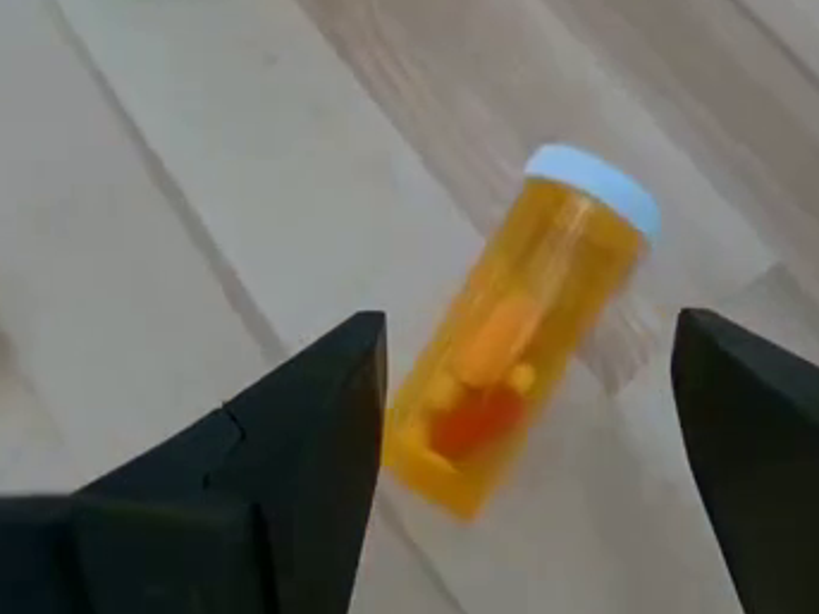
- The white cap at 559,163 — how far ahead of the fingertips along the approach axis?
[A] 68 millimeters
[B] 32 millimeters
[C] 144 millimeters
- B
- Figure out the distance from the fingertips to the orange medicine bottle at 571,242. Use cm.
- 2.5 centimeters
